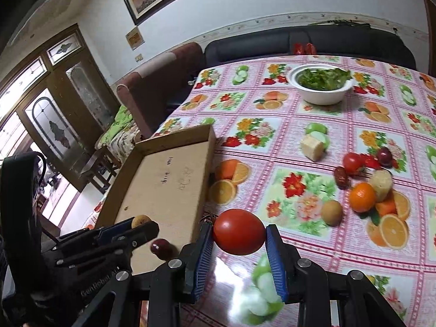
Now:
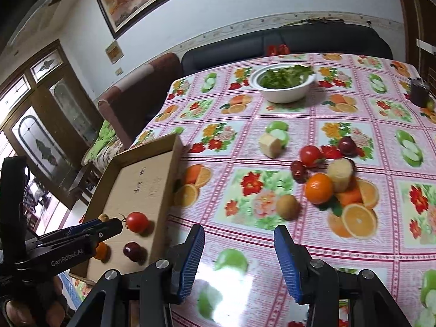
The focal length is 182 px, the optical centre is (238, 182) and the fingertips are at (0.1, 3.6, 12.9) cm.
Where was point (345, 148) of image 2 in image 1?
[384, 159]
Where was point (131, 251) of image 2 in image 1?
[159, 248]
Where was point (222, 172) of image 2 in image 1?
[261, 171]
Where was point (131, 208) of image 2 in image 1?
[158, 200]
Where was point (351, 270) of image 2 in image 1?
[385, 278]
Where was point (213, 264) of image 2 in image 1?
[253, 267]
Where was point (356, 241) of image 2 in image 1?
[390, 251]
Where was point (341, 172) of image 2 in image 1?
[383, 183]
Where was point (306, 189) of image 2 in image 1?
[349, 196]
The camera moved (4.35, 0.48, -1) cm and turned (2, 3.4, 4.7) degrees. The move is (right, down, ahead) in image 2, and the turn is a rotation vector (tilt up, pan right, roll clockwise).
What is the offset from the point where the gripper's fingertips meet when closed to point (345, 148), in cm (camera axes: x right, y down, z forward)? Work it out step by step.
Same point in image 1: (384, 159)
Lens distortion: too large to triangulate
Depth: about 22.5 cm
Right of the camera: about 15.5 cm
Down from the camera: about -4.9 cm
Offset = (right, down, depth) - fingertips = (15.5, -4.9, 22.5) - (0.1, 3.6, 12.9) = (15.4, -8.5, 9.6) cm
Is that point where the fingertips would close? no
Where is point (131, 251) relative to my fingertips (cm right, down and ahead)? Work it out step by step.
Same point in image 1: (159, 248)
Lens distortion: too large to triangulate
Depth: about 20.6 cm
Right of the camera: about -14.6 cm
Down from the camera: about 9.4 cm
Offset = (right, down, depth) - fingertips = (-14.6, 9.4, 20.6) - (0.1, 3.6, 12.9) = (-14.7, 5.8, 7.7) cm
Is that point where the fingertips would close? no
